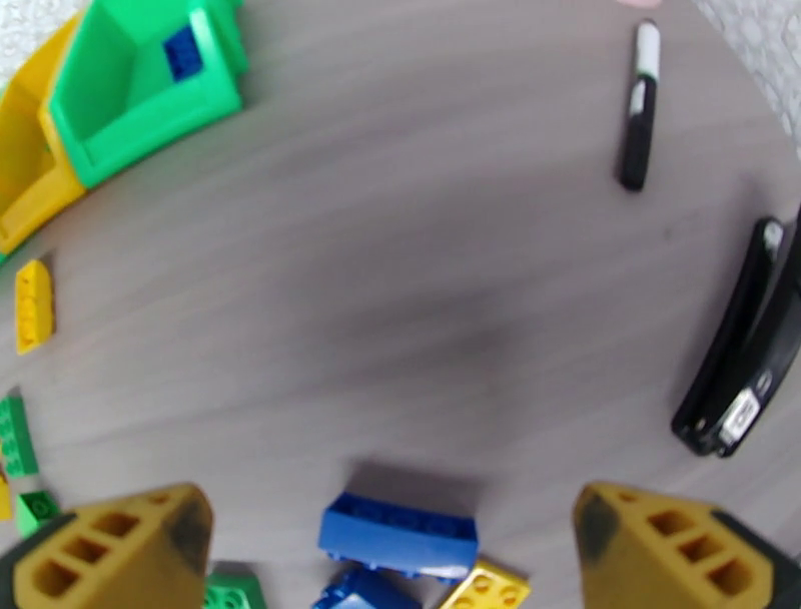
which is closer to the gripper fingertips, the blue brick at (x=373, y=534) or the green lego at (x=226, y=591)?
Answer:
The blue brick
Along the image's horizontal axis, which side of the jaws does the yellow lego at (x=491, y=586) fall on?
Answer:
Right
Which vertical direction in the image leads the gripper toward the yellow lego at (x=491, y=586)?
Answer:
Down
